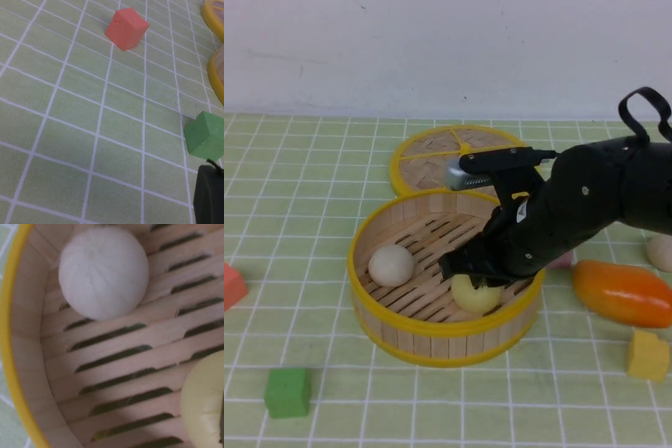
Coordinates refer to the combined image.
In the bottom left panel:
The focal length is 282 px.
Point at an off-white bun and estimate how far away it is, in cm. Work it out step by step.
Pixel: (103, 272)
Edge pixels: (60, 286), (147, 259)
Size in the image = √((147 - 60)² + (286 - 259)²) = 91 px
Physical size ≈ 5.2 cm
Distance = focal length × physical size / size in the image = 282 × 5.2 / 91 = 16.1 cm
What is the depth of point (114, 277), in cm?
15.1
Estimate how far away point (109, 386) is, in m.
0.174
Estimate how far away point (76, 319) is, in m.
0.182
